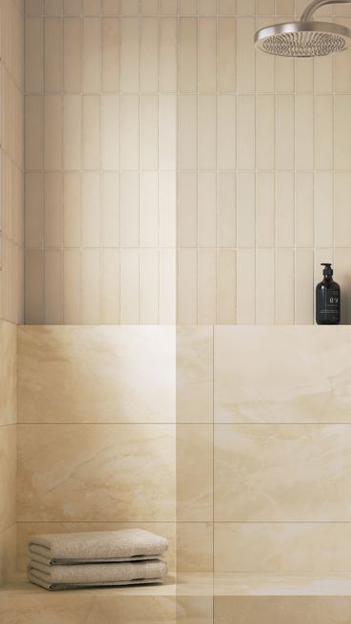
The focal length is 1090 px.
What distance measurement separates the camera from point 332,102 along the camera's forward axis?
214 centimetres

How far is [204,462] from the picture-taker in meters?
2.14

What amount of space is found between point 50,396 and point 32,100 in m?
1.07

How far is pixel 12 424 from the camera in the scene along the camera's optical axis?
3.69 metres

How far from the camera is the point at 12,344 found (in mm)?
3741

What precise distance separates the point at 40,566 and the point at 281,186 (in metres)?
1.73

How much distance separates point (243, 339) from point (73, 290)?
1828 mm

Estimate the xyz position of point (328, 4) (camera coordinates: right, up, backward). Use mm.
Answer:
(298, 595, -2148)

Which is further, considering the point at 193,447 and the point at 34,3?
the point at 34,3

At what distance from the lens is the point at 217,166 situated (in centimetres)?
219

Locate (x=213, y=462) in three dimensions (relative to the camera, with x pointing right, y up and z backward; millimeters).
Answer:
(75, -298, -2137)

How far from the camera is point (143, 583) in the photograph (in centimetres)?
334

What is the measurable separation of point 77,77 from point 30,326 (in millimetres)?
906

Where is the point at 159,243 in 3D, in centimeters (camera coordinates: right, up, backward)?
(-6, 24, -391)

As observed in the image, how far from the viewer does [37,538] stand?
11.3ft

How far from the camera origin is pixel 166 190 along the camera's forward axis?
3.93m

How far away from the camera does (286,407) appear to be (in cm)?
214

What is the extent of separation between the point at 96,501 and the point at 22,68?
1.56 metres

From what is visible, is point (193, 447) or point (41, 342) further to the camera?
point (41, 342)

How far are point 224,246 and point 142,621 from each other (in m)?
1.50

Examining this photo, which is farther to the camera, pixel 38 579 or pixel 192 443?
pixel 38 579
